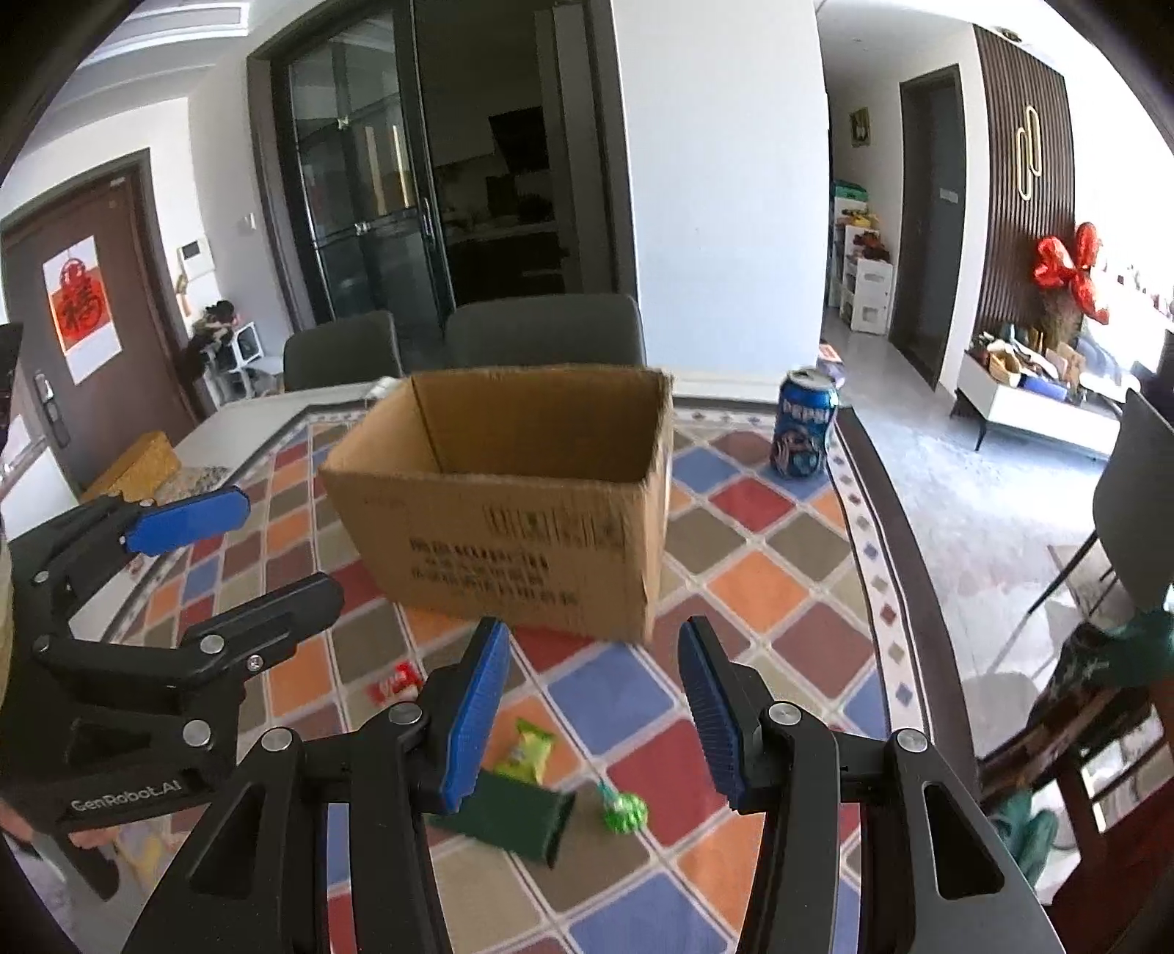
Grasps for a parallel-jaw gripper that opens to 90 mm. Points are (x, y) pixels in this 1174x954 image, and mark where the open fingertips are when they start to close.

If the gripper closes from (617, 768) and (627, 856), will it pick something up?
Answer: Yes

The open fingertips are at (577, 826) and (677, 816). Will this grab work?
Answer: Yes

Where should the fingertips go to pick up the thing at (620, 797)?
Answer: [[587, 815], [663, 801]]

